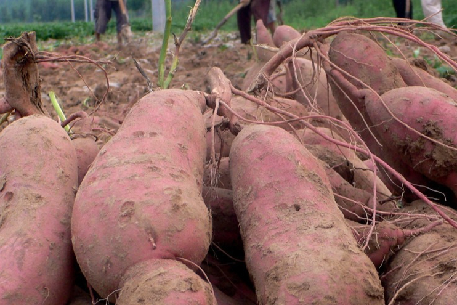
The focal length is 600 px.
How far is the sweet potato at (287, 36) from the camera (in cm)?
391.0
